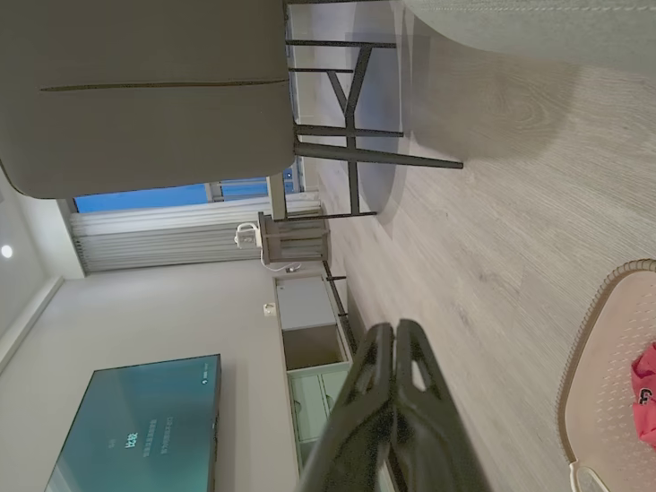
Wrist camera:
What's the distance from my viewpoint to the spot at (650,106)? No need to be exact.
50cm
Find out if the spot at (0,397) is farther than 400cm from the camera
no
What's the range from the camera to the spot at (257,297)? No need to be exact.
340cm
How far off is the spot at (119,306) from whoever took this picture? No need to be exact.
352cm
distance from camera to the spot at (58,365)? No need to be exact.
300cm
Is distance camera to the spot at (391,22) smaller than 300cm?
yes
